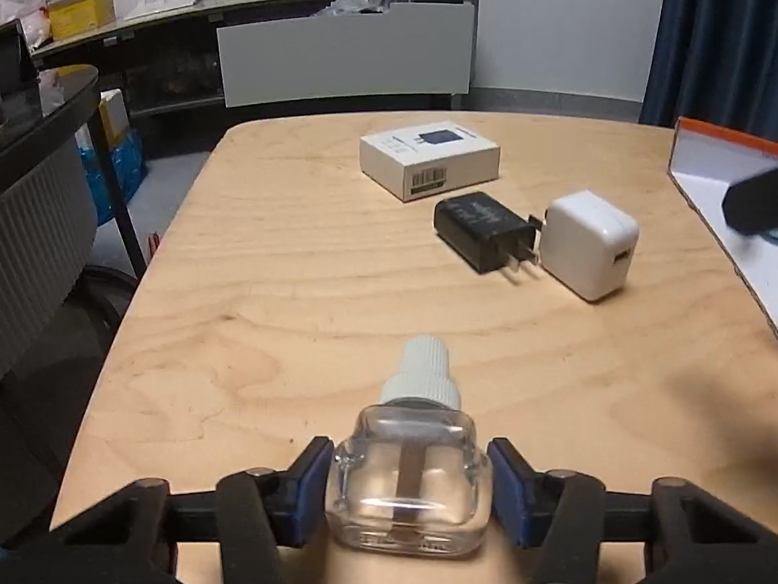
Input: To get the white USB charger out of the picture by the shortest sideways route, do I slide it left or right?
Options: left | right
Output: right
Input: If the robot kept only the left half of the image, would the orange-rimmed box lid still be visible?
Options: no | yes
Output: no
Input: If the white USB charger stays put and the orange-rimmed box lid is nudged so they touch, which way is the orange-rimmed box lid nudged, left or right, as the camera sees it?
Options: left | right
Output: left
